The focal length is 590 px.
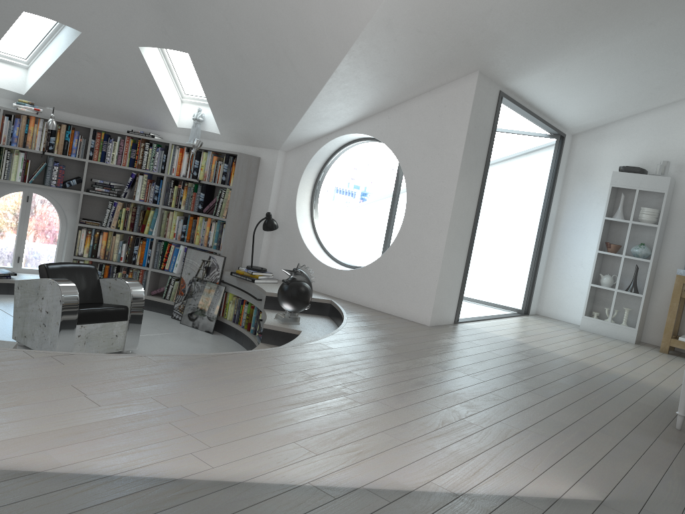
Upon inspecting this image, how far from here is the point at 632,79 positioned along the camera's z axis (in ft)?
20.7

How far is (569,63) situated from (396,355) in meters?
3.39

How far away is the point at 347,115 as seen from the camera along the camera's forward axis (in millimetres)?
6126

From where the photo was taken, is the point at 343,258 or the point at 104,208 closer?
the point at 104,208

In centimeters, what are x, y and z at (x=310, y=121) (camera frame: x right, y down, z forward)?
(-34, -122, 614)

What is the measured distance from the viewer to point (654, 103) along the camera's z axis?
716 cm

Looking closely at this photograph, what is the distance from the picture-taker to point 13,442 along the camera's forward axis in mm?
2039

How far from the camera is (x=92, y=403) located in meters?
2.47

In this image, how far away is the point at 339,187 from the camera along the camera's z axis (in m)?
36.9

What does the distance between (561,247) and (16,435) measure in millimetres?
7162

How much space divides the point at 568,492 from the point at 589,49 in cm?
429

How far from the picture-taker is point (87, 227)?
276 inches

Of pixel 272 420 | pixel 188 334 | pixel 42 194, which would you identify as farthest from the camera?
pixel 42 194

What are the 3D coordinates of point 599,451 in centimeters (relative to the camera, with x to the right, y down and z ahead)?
(131, 109, 304)

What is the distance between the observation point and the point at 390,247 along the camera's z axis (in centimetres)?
600

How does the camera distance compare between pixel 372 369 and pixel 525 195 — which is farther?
pixel 525 195

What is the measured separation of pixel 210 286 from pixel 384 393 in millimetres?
3849

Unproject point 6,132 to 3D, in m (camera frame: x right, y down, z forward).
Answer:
(-3.63, -1.16, 6.41)

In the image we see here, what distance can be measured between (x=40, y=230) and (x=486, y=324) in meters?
30.1

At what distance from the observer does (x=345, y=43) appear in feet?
15.6

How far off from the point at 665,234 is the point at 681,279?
77 centimetres

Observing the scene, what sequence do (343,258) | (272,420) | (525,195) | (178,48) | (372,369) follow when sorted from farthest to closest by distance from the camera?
(525,195) → (343,258) → (178,48) → (372,369) → (272,420)

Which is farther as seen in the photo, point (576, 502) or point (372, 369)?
point (372, 369)
